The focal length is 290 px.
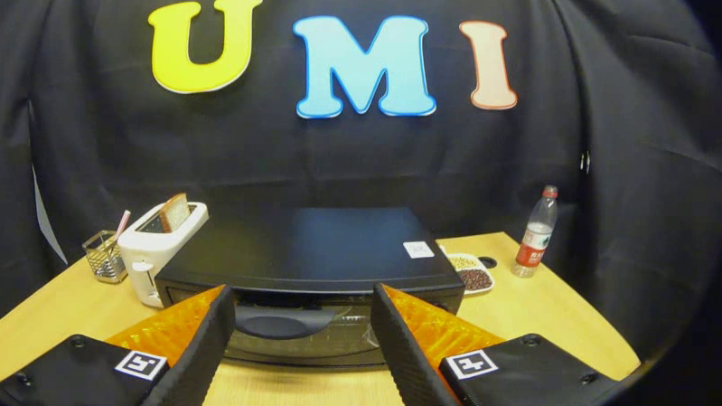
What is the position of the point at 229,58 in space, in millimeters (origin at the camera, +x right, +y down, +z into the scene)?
(-309, -401, 571)

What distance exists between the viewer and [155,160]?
0.612 metres

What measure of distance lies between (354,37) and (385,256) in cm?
62.1

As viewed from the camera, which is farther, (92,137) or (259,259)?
(92,137)

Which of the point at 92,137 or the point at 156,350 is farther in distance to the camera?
the point at 92,137

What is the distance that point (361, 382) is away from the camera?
309 mm

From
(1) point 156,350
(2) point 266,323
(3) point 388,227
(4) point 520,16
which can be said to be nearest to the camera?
(1) point 156,350

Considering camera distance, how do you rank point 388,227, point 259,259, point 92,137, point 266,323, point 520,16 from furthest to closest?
point 520,16
point 92,137
point 388,227
point 259,259
point 266,323

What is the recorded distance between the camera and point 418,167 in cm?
76.8

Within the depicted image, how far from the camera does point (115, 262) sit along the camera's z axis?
1.268 feet

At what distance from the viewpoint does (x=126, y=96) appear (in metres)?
0.532

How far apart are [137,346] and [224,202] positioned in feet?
2.240

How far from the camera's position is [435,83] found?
70.2 centimetres

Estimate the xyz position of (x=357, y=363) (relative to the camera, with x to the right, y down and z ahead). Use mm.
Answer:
(6, 231, 313)

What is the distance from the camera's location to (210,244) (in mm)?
316

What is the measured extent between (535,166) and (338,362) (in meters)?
0.830

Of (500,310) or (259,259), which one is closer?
(259,259)

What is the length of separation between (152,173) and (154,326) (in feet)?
2.373

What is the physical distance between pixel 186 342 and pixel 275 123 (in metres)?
0.658

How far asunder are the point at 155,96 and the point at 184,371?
2.534ft

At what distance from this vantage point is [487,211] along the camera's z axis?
85.6 cm

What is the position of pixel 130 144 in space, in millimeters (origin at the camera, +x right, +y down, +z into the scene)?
(-605, -164, 578)

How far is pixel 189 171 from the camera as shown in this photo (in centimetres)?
64.4
